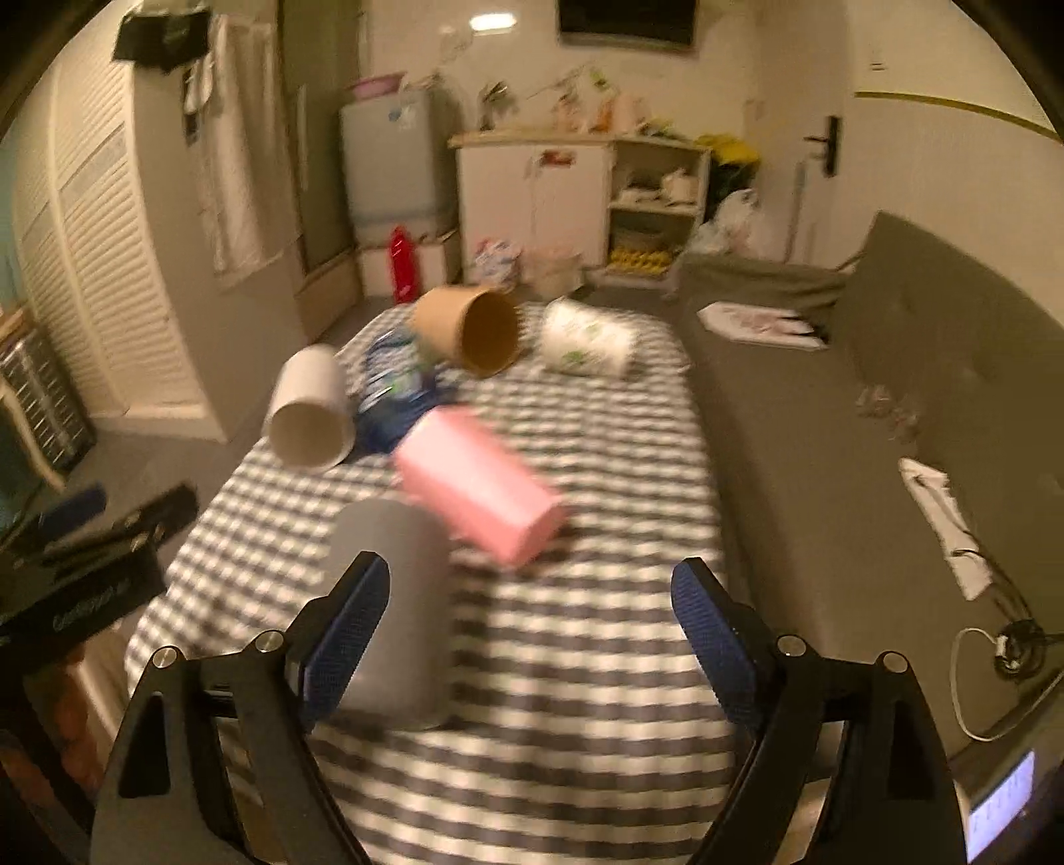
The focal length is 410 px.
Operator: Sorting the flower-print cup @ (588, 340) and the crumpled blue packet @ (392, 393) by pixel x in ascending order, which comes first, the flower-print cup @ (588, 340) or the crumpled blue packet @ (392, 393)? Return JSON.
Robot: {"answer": "the crumpled blue packet"}
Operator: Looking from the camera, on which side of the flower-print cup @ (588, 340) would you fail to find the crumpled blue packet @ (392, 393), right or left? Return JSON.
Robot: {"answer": "right"}
